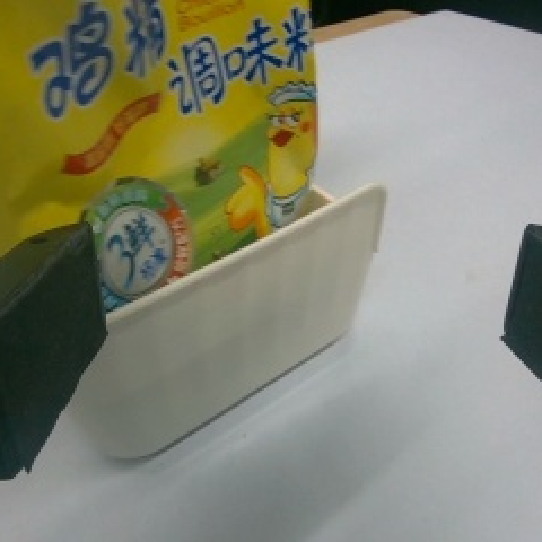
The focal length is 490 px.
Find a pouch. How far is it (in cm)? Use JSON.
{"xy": [168, 125], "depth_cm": 14.7}
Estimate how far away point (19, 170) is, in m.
0.124
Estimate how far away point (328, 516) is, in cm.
17.0
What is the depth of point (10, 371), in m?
0.068
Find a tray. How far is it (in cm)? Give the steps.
Position in the image: (247, 328)
Edges: (76, 418), (380, 231)
Apparent size = sqrt((380 - 76)^2 + (418 - 231)^2) = 357 px
True size: about 12.9 cm
Distance = focal length * true size / apparent size = 490 * 12.9 / 357 = 17.7 cm
